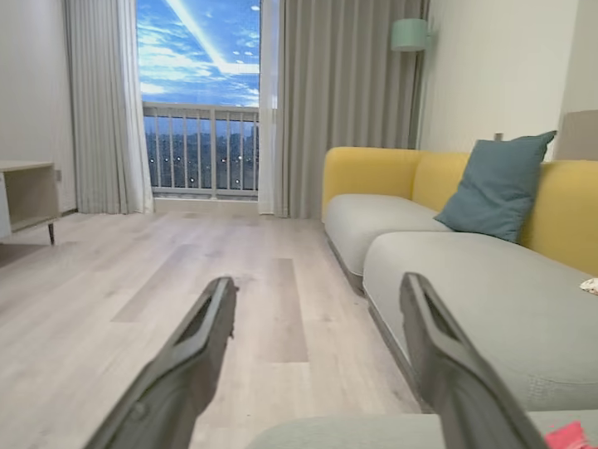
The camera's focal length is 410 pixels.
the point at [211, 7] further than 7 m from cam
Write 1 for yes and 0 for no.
0
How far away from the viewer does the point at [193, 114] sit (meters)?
~3.738 m
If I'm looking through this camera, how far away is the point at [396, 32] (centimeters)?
~345.2 cm
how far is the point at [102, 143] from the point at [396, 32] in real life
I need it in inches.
~103.0 in
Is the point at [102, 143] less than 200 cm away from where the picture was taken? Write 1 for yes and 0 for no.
0
